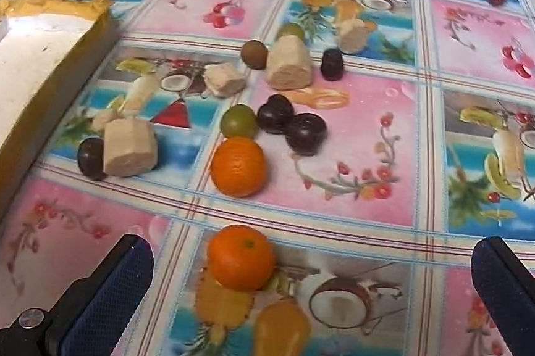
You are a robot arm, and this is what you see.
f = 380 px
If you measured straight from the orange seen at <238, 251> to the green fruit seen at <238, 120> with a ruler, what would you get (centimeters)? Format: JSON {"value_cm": 9.3}
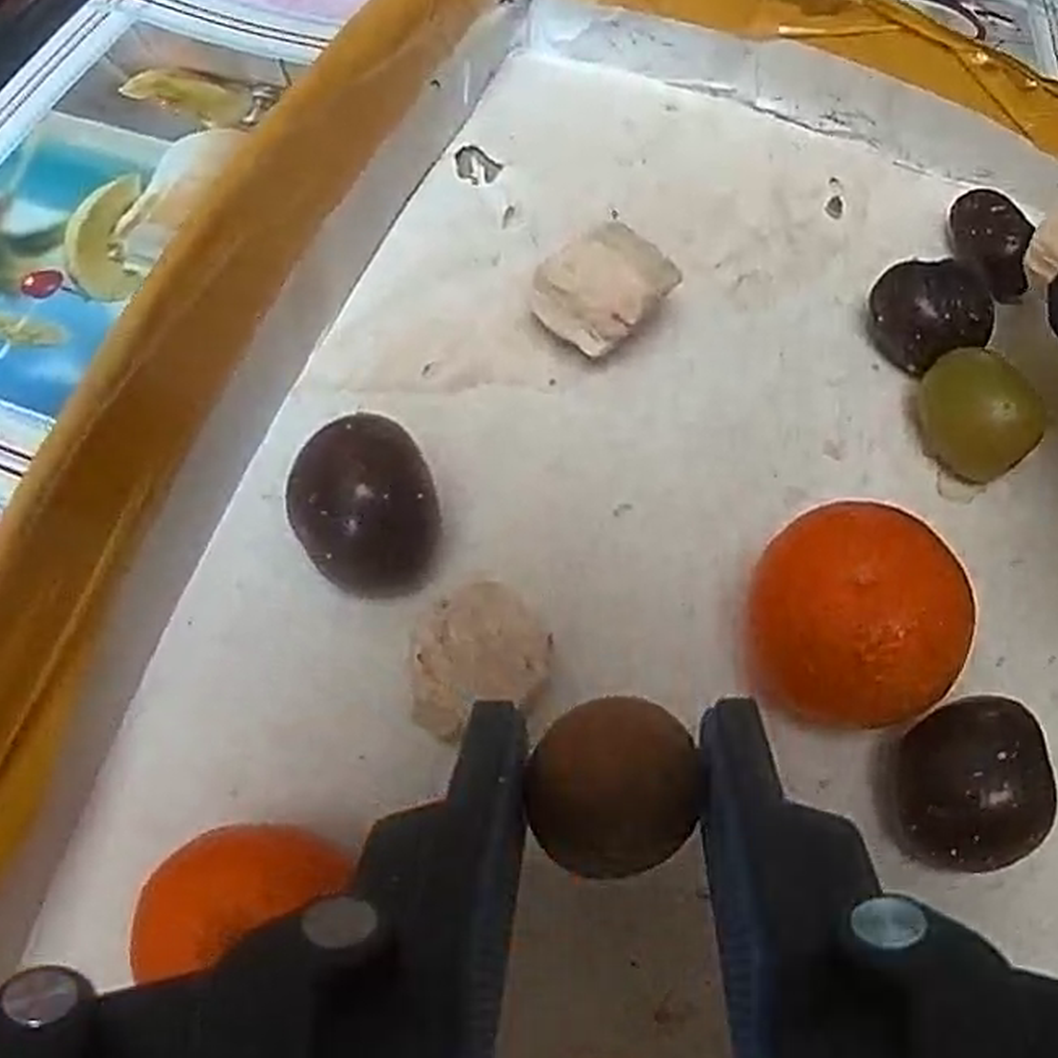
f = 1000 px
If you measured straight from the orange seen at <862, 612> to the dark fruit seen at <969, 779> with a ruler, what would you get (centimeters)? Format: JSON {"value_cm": 3.0}
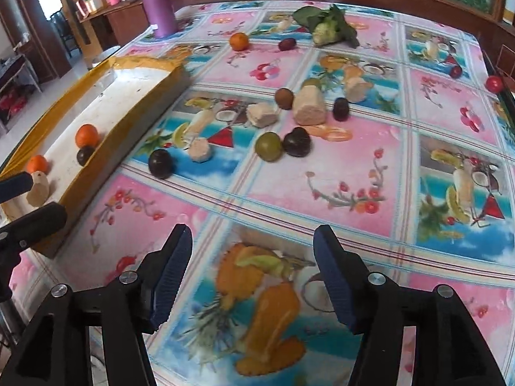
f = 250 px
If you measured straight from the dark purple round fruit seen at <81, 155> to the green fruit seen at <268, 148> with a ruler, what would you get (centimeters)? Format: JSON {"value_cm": 21.8}
